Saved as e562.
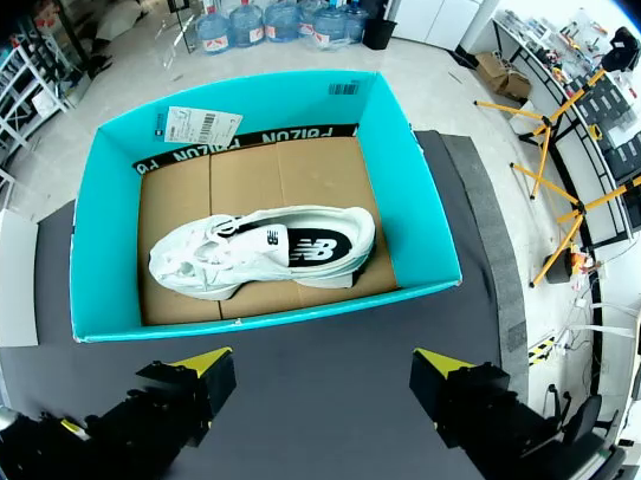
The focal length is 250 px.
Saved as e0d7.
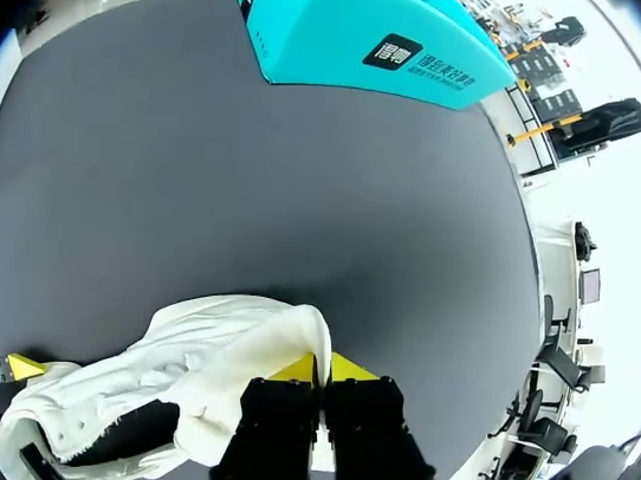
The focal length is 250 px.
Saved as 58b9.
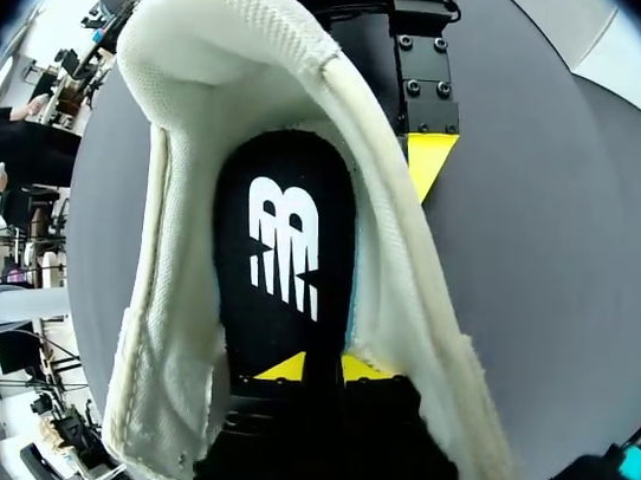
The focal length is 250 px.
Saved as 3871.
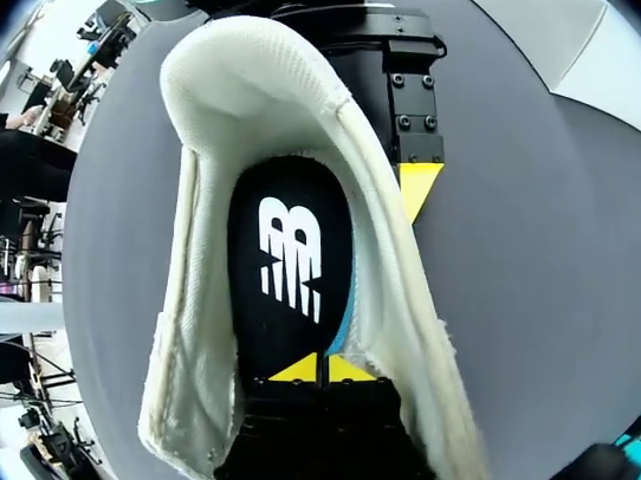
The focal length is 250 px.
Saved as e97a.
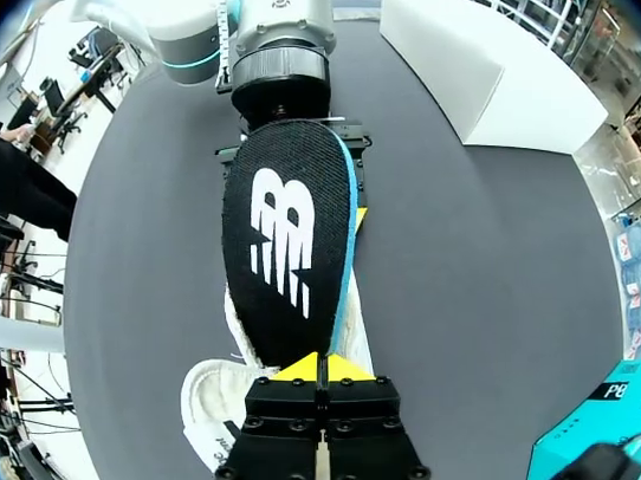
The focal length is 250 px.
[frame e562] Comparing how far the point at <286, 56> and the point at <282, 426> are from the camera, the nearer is the point at <282, 426>.
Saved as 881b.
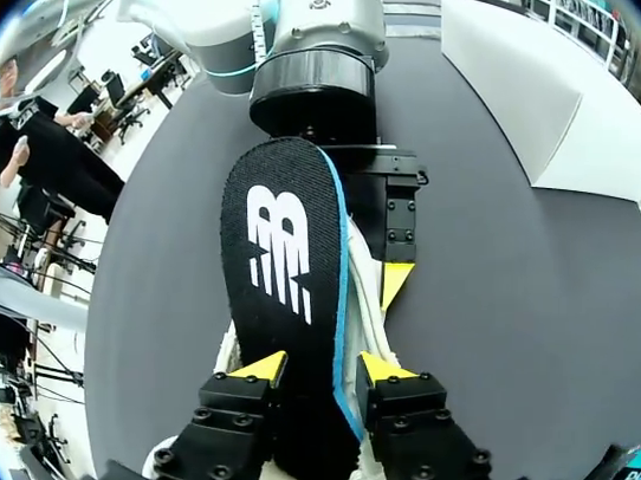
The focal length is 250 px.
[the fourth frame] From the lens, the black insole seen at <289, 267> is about 4 in away.
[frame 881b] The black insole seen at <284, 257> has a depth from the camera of 4 in.
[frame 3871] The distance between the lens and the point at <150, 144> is 8 in.
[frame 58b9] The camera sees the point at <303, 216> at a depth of 4 in.
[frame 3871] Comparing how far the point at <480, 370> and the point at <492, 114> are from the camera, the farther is the point at <492, 114>.
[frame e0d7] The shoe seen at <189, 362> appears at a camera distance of 5 in.
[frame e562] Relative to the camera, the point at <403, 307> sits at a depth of 13 in.
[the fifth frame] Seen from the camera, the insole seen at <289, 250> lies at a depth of 4 in.
